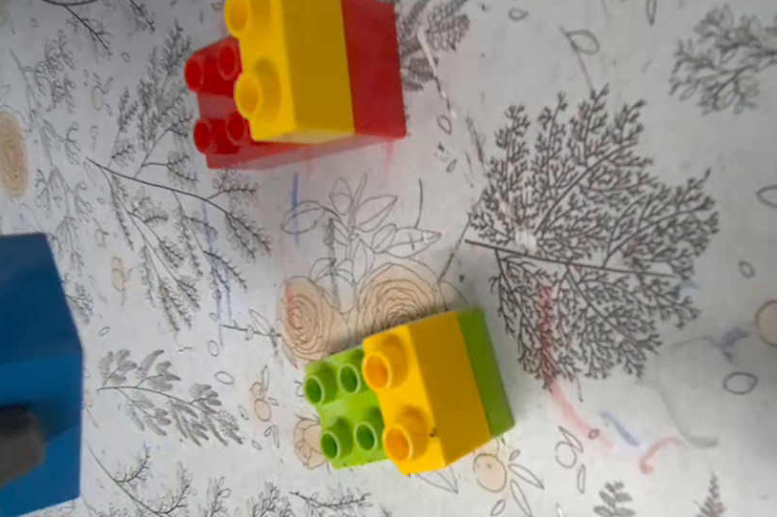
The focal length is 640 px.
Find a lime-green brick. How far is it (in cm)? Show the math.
Location: (344, 403)
Edges: (328, 357), (362, 464)
Size in the image = √((362 - 328)² + (464 - 357)²) = 112 px
Real size ≈ 3.1 cm
Distance from the camera = focal length · real size / size in the image = 640 · 3.1 / 112 = 17.7 cm
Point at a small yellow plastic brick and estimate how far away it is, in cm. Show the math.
Location: (293, 100)
Edges: (241, 62), (345, 51)
Size in the image = √((345 - 241)² + (62 - 51)²) = 105 px
Real size ≈ 2.3 cm
Distance from the camera = focal length · real size / size in the image = 640 · 2.3 / 105 = 14.0 cm
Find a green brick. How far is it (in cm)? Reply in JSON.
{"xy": [491, 386], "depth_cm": 16.3}
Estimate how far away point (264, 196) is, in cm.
20.9
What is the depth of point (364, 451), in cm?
18.6
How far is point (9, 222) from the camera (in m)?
0.335
